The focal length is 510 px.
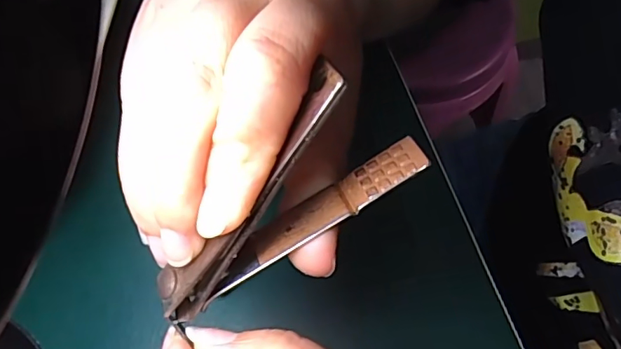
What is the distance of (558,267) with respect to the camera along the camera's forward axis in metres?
0.28

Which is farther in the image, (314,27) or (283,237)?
(283,237)

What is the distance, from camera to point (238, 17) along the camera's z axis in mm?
119

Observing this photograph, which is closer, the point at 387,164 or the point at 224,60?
the point at 224,60

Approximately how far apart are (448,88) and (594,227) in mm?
483

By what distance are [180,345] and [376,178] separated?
0.219 feet

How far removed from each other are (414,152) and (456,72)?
0.55m

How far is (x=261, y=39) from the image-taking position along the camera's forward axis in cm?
11.0

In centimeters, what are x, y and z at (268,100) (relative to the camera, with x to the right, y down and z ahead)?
(-0.9, -1.6, 11.1)

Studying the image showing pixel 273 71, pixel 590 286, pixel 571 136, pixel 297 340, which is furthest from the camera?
pixel 590 286

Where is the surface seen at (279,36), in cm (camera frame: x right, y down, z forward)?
(-0.7, -3.0, 11.2)

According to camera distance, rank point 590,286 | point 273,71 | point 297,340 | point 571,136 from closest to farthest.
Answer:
point 273,71 < point 297,340 < point 571,136 < point 590,286

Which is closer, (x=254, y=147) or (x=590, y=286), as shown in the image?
(x=254, y=147)

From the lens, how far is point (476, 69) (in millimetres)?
661

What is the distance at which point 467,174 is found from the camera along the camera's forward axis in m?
0.44

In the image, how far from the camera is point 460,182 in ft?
1.44

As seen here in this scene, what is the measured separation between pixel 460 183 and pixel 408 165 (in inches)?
12.61

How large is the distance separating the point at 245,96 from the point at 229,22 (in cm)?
2.0

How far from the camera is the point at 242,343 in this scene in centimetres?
13.1

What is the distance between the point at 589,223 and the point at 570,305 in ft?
0.28

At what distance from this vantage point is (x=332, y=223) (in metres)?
0.14

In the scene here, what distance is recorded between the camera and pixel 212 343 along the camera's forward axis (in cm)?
13.4

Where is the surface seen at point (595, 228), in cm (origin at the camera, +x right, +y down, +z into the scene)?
(11.4, 2.2, 20.6)
